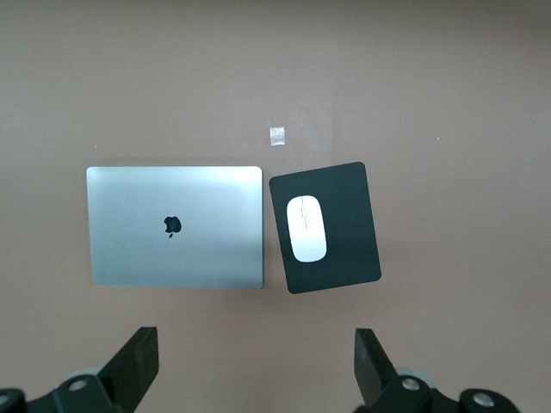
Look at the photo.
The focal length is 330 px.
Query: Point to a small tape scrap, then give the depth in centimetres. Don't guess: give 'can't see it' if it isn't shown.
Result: x=276, y=136, 55.4 cm
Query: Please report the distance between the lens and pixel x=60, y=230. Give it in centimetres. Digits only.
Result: 58.9
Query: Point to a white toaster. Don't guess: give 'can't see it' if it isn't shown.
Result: can't see it
